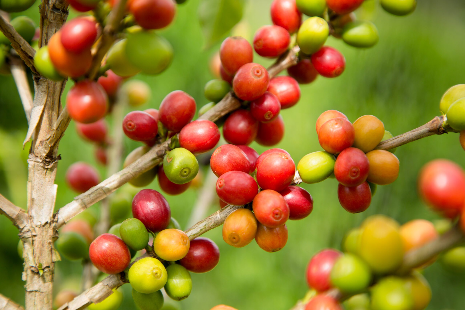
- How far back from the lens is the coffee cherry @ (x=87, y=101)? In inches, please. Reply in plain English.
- From the lens, the coffee cherry @ (x=87, y=101) is about 5.7 inches away.
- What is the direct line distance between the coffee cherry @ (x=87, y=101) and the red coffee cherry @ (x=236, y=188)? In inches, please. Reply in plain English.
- distance from the coffee cherry @ (x=87, y=101) to the red coffee cherry @ (x=236, y=188) is roughly 2.2 inches
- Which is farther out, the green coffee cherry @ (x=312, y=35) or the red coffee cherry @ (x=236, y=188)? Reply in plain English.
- Of the pair the green coffee cherry @ (x=312, y=35) and the red coffee cherry @ (x=236, y=188), the one farther out is the green coffee cherry.
